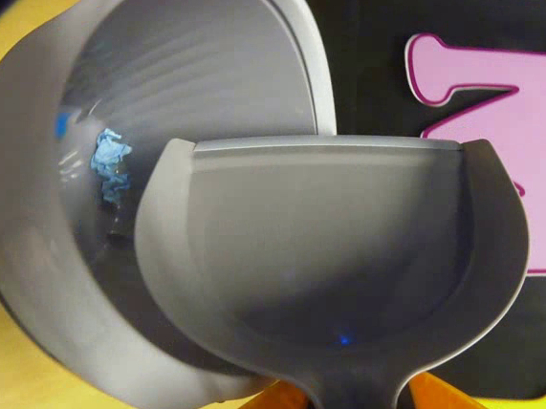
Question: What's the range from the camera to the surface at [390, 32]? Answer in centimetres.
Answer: About 34 cm.

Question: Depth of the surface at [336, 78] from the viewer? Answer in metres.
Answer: 0.39 m or so.

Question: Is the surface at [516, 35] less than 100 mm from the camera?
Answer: nope

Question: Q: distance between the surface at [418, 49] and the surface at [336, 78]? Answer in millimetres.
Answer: Roughly 122 mm.

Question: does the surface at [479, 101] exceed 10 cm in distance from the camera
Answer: yep

